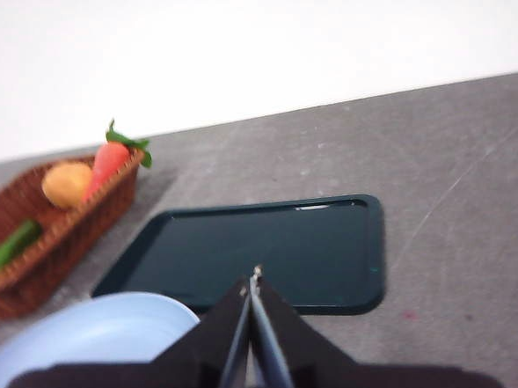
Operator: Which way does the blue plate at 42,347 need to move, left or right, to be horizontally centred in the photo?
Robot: right
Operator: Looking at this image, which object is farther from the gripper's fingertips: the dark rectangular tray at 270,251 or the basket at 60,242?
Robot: the basket
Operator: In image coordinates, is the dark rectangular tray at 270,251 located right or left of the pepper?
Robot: right
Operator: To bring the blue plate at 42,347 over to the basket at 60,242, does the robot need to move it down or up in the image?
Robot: up
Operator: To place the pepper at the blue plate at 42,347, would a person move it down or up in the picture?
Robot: down
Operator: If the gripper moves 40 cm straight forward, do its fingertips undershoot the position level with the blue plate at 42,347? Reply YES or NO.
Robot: NO
